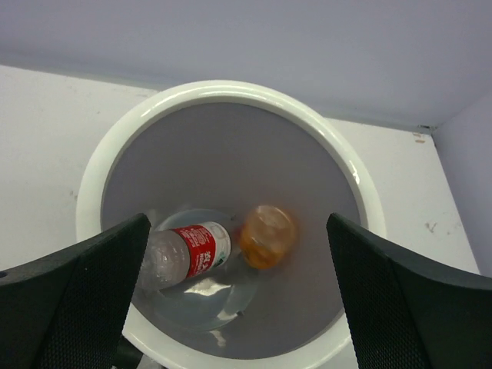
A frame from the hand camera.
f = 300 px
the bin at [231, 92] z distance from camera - 29 centimetres
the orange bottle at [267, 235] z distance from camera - 38 centimetres
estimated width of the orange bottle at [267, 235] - 8 centimetres
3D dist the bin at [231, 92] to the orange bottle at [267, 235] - 18 centimetres
